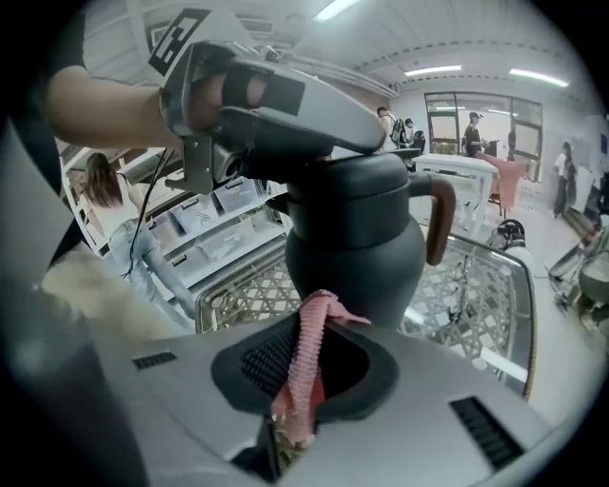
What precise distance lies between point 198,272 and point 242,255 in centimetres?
51.8

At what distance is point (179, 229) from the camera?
44.19 inches

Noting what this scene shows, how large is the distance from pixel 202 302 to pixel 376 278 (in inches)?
15.90

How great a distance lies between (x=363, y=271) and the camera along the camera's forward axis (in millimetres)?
88

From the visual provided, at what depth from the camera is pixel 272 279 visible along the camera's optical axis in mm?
349

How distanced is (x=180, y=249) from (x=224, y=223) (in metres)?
0.533

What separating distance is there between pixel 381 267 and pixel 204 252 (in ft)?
5.413

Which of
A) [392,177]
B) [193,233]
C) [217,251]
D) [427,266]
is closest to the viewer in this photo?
[392,177]

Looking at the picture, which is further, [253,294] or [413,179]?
[253,294]

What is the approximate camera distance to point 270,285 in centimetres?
33.1

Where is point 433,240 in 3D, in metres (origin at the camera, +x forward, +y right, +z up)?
(0.133, 0.142, 0.004)

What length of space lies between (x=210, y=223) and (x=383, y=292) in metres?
1.552

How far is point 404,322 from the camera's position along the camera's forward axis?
18.7 centimetres

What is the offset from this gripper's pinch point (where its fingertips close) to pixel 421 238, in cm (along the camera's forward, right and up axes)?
(-1.2, 9.5, 5.7)

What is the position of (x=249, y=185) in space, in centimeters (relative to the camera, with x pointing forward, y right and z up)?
(132.2, -58.9, 58.0)

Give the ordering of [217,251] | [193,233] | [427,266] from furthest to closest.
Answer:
[217,251] → [193,233] → [427,266]

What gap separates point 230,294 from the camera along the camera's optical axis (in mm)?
326

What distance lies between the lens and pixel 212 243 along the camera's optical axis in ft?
4.242

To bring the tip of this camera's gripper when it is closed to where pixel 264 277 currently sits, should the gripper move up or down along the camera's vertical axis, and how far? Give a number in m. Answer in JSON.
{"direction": "down", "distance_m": 0.035}

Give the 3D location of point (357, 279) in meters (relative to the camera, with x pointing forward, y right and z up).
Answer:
(0.090, 0.032, -0.023)

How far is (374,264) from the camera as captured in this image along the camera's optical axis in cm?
8.7

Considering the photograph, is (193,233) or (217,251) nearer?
(193,233)

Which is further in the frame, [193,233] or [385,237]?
[193,233]

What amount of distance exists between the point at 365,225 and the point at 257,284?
32.7cm

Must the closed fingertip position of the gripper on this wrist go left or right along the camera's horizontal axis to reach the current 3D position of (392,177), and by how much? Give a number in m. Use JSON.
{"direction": "right", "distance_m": 0.057}

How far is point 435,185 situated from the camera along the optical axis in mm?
95

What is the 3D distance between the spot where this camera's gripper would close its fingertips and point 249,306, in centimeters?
23.6
